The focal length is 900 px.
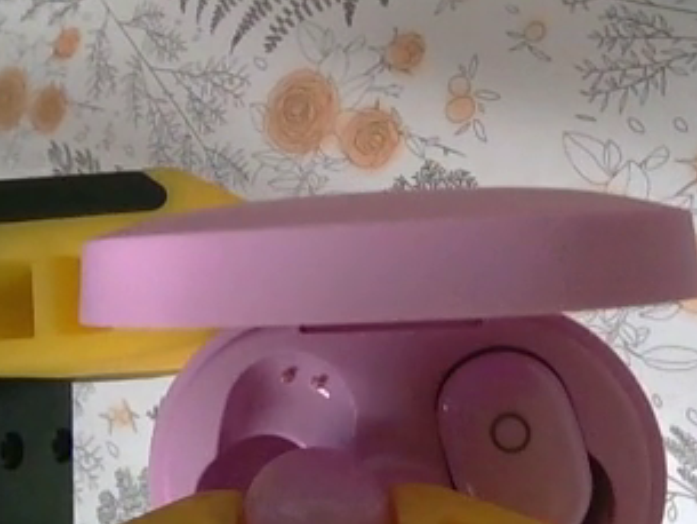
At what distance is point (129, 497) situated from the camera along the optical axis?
0.435 m

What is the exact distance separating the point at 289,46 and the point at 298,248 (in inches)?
14.26

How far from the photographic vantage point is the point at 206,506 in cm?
8.6

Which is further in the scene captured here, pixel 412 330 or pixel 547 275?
pixel 412 330

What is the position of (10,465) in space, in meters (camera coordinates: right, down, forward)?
(-0.060, 0.036, 0.158)

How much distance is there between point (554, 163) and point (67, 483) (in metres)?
0.234

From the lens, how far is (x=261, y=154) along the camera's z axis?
41.8 cm

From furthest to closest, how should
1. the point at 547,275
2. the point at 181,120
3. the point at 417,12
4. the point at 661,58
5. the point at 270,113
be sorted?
the point at 181,120, the point at 270,113, the point at 417,12, the point at 661,58, the point at 547,275

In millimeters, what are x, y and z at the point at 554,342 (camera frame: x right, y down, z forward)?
(23, 9, 101)

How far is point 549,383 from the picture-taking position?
0.323 feet

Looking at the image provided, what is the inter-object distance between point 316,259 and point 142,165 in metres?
0.404

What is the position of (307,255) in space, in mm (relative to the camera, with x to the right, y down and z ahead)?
(-3, -1, 70)

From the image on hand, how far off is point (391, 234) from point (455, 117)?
308mm

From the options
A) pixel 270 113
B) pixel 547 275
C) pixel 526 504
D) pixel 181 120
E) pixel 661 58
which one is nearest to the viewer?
pixel 547 275

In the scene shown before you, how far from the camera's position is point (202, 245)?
0.236 feet

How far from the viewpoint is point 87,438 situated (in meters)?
0.454

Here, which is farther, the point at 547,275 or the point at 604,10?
the point at 604,10

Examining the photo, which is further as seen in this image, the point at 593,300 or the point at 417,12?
the point at 417,12

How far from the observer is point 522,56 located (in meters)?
0.357

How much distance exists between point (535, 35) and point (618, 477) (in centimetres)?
28.2

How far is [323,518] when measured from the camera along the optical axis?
0.082 metres

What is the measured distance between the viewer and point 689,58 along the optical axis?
0.324 meters

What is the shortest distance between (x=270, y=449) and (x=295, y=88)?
0.320m
